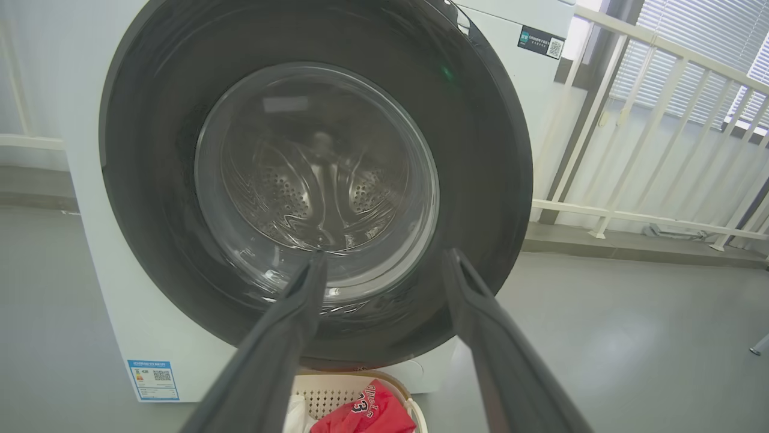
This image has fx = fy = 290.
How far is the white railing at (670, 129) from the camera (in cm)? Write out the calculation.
Actual size ≈ 95.3 cm
Opposite edges: (648, 222), (690, 50)
Size in pixels = sqrt((690 - 648)^2 + (222 - 50)^2) = 177 px
Distance from the camera = focal length * actual size / size in pixels = 290 * 95.3 / 177 = 156.1 cm
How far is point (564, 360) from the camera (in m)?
0.95
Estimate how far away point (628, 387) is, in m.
0.89
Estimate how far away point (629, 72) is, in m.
1.40
